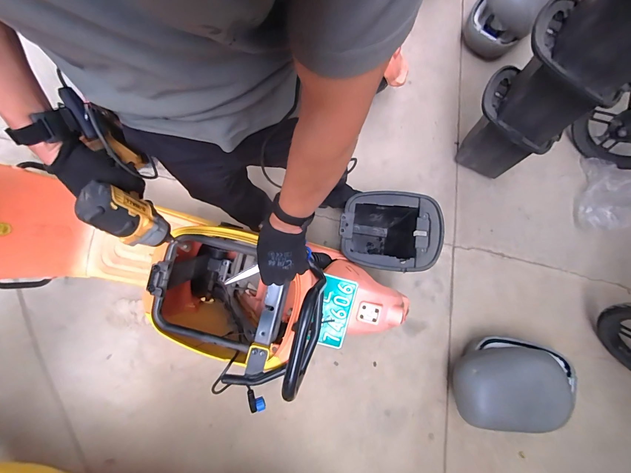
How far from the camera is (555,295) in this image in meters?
1.169

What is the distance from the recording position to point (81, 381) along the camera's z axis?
3.803 ft

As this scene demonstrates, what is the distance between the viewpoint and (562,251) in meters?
1.214

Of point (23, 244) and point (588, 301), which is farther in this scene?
point (588, 301)

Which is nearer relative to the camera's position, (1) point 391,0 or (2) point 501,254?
(1) point 391,0

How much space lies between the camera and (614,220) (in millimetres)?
1150

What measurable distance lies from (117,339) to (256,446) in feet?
2.259

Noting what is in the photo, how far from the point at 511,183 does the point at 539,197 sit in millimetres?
126

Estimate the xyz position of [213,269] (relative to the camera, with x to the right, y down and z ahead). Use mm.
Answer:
(-325, 105, 939)

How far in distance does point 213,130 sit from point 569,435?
147.7 cm

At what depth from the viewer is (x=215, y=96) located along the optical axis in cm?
32.5

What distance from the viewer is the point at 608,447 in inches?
39.52

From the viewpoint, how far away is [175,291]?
806 millimetres

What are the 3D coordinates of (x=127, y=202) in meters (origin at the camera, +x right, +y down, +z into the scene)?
(-0.259, -0.047, 0.407)

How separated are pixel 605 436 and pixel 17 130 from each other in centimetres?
171.3

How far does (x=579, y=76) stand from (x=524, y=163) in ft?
1.898

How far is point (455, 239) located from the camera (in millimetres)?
1259

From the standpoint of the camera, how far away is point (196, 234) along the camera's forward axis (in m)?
0.623

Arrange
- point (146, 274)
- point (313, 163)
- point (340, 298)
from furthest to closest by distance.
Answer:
point (146, 274) > point (340, 298) > point (313, 163)

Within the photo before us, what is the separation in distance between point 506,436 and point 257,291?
1048mm

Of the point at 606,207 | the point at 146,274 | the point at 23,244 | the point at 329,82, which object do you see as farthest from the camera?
the point at 606,207

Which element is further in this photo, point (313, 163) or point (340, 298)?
point (340, 298)

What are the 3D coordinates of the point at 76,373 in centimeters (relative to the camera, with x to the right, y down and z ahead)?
(-94.1, 54.3, 116.5)
